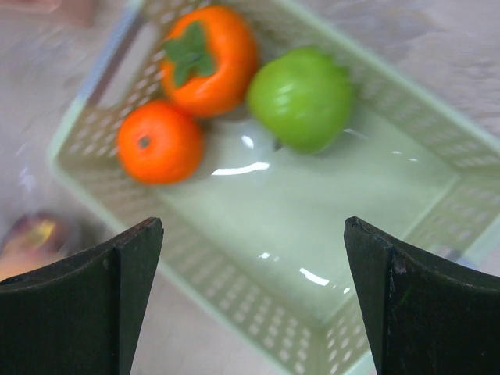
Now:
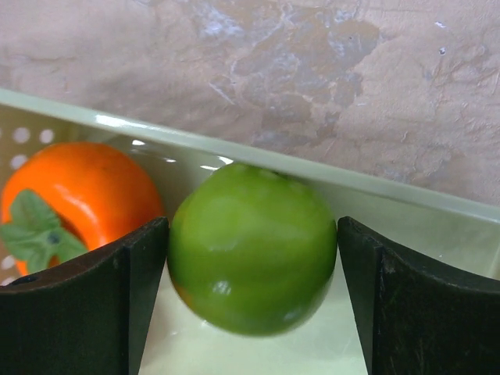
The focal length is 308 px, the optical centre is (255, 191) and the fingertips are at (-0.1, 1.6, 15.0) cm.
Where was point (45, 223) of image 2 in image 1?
[195, 47]
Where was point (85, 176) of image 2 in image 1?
[230, 27]
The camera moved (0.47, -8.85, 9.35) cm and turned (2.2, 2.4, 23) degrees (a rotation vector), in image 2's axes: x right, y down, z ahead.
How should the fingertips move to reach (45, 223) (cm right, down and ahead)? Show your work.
Same point in image 1: (195, 47)
Lens distortion: small
Without the rotation = (195, 47) rotated by (-2.2, -2.4, -23) degrees = (134, 96)
Parallax in y = 96 − 223 = -127 px
Pixels from centre = 96 − 191 = -95 px
Depth = (focal length × move down − pixels from centre × move ahead) ÷ parallax = (308 × (-8.85) − (-95) × 9.35) ÷ (-127) = (-2725.8 − (-888.25)) ÷ (-127) = -1837.55 ÷ (-127) = 14.5 cm
Right of the camera = (x − centre x) × depth ÷ focal length = (45 − 255) × 14.5 ÷ 308 = -9.9 cm
Down from the camera = (y − centre y) × depth ÷ focal length = (223 − 191) × 14.5 ÷ 308 = 1.5 cm
From the fingertips = (right, down, depth) − fingertips = (-9.9, 1.5, 14.5) − (-0.1, 1.6, 15.0) = (-9.8, -0.1, -0.5) cm
Between the fingers? no
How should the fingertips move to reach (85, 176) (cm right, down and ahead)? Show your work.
Same point in image 1: (230, 27)
Lens distortion: small
Without the rotation = (230, 27) rotated by (-2.2, -2.4, -23) degrees = (159, 65)
Parallax in y = 65 − 176 = -111 px
Pixels from centre = 65 − 191 = -126 px
Depth = (focal length × move down − pixels from centre × move ahead) ÷ parallax = (308 × (-8.85) − (-126) × 9.35) ÷ (-111) = (-2725.8 − (-1178.1)) ÷ (-111) = -1547.7 ÷ (-111) = 13.9 cm
Right of the camera = (x − centre x) × depth ÷ focal length = (85 − 255) × 13.9 ÷ 308 = -7.7 cm
Down from the camera = (y − centre y) × depth ÷ focal length = (176 − 191) × 13.9 ÷ 308 = -0.7 cm
From the fingertips = (right, down, depth) − fingertips = (-7.7, -0.7, 13.9) − (-0.1, 1.6, 15.0) = (-7.6, -2.3, -1.1) cm
Between the fingers? no
